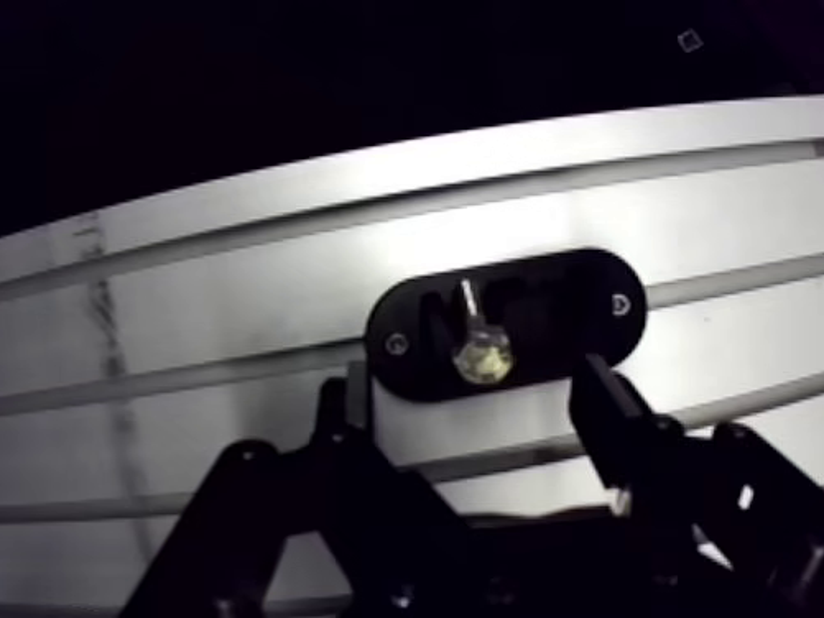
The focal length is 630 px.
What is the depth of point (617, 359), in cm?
21.3
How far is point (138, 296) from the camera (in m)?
0.241
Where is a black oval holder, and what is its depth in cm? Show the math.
Position in the image: (561, 313)
Edge pixels: (366, 349), (646, 301)
Size in the image = √((646 - 366)² + (349 - 301)²) = 284 px
Actual size ≈ 10.3 cm
Depth = focal length · actual size / size in the image = 630 · 10.3 / 284 = 22.8 cm
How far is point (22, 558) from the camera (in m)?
0.245
